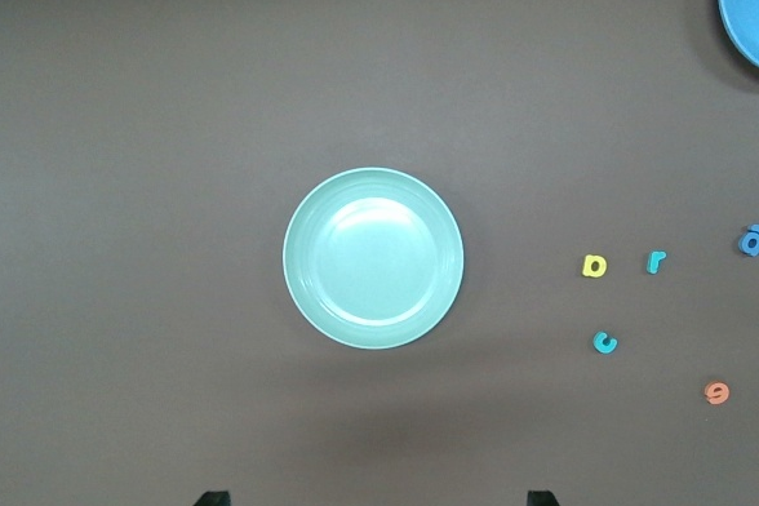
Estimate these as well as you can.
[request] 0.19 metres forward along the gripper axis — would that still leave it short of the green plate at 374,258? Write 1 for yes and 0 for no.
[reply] 1
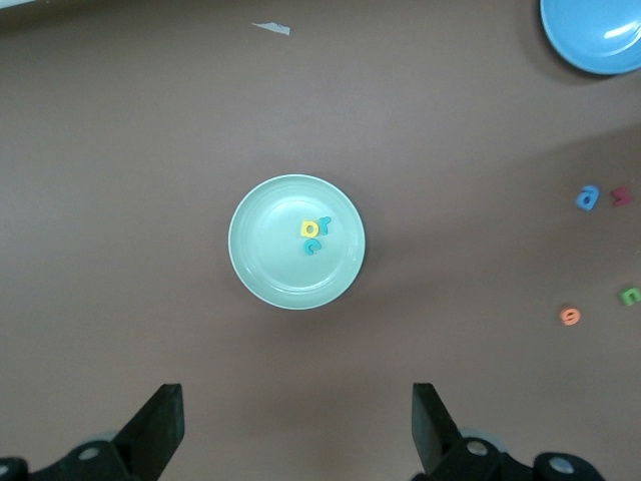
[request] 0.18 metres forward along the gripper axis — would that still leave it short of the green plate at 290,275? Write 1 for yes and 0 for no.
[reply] 1
